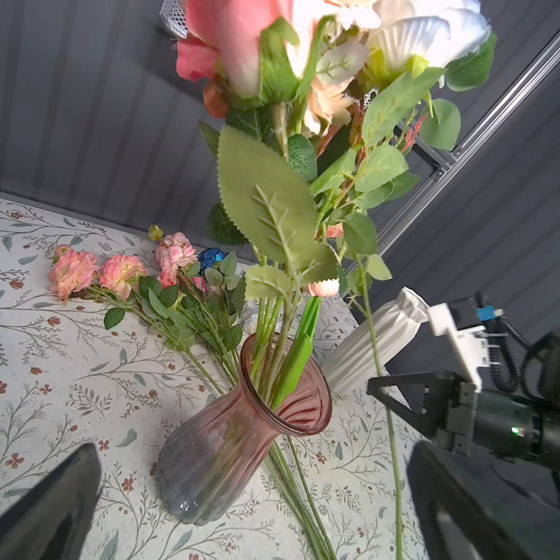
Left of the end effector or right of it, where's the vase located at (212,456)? Left.
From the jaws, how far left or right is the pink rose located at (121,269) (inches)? 7.8in to the left.
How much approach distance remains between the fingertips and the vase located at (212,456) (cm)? 14.0cm.
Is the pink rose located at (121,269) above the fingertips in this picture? Yes.
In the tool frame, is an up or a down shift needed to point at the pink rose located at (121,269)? Down.
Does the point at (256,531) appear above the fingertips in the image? No.
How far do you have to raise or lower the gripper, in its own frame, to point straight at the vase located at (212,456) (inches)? 7.5in down.
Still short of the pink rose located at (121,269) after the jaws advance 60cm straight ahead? No.
